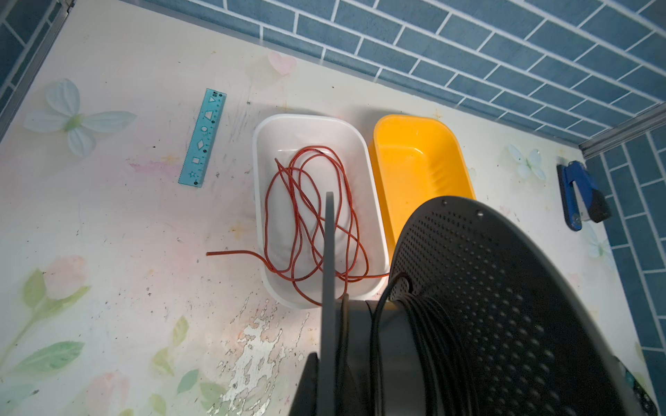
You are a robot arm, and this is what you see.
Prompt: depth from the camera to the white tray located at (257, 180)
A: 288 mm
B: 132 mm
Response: A

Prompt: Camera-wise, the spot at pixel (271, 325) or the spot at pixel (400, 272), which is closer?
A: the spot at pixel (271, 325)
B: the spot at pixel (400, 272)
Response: B

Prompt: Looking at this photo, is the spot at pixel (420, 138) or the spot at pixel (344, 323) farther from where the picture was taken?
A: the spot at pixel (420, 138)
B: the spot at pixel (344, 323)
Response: A

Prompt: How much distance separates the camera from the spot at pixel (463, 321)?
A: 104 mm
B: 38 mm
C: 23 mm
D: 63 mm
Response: A

